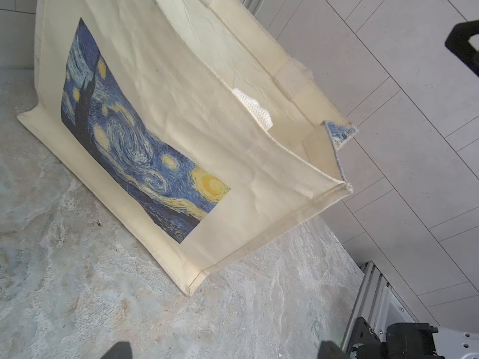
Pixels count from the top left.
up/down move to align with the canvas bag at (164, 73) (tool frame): Up: 4 in.
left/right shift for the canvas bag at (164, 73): Left: 2 in.
